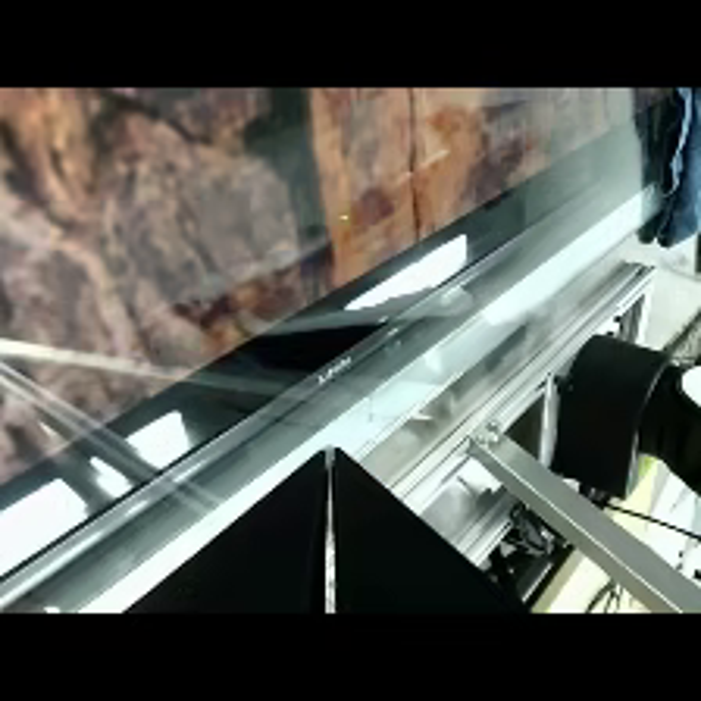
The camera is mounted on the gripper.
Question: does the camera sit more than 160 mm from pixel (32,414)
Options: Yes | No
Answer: Yes

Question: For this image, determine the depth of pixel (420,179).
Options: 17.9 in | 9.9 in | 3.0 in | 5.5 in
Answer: 17.9 in

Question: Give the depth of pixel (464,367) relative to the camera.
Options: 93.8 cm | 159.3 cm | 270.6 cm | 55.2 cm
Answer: 55.2 cm

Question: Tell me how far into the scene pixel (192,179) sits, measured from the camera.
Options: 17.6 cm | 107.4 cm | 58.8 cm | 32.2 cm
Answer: 32.2 cm

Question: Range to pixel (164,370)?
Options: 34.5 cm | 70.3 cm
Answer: 34.5 cm

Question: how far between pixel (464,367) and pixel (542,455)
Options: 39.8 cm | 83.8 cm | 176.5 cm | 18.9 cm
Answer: 18.9 cm

